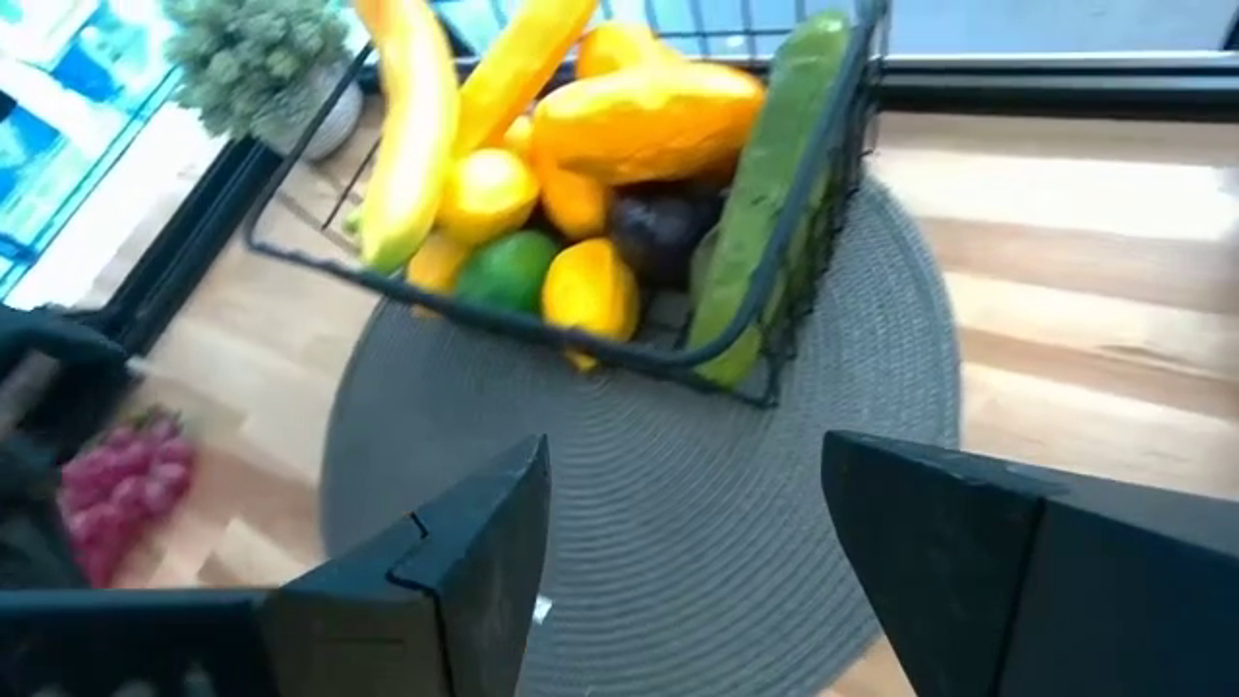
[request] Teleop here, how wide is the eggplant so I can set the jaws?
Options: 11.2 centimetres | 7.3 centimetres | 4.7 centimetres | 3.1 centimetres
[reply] 4.7 centimetres
